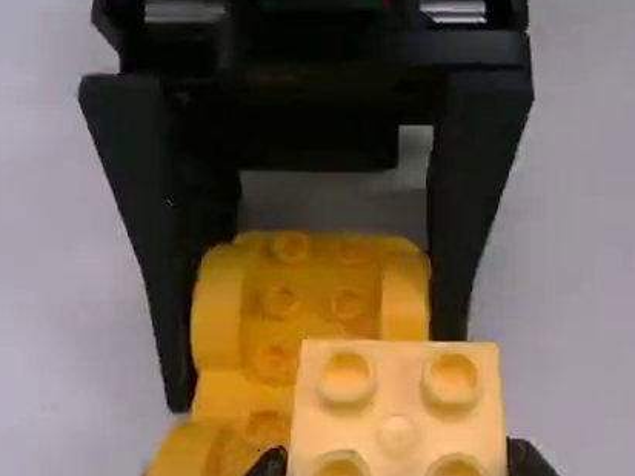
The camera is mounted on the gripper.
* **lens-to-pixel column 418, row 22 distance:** 13 cm
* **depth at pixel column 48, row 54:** 26 cm
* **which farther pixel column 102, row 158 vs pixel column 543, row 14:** pixel column 543, row 14
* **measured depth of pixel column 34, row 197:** 21 cm
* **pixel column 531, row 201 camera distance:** 19 cm
